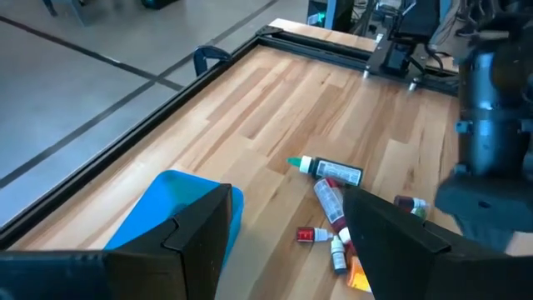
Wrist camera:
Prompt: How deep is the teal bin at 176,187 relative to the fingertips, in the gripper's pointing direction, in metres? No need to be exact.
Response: Approximately 0.22 metres.

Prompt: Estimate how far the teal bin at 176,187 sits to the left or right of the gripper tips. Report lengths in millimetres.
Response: My estimate is 131 millimetres to the left.

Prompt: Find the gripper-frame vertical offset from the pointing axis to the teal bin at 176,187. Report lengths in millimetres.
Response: The gripper should go 110 millimetres down.

